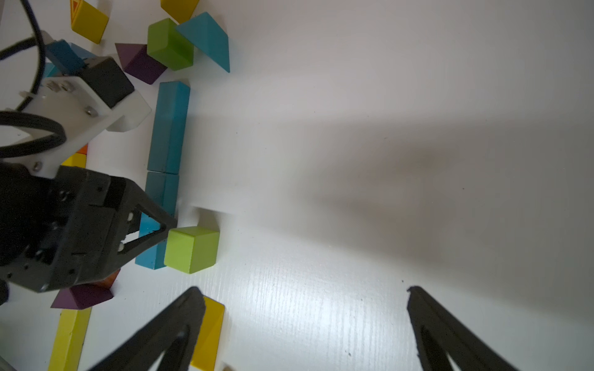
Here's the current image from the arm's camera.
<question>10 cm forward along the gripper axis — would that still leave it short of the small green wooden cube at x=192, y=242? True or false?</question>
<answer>false</answer>
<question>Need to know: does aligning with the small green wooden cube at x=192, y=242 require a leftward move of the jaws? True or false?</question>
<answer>true</answer>
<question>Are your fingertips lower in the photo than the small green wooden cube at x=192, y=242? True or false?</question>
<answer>true</answer>
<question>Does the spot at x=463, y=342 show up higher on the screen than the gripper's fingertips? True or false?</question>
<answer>false</answer>
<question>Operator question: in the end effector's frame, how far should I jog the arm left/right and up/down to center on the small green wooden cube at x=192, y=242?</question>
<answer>left: 8.9 cm, down: 3.0 cm</answer>
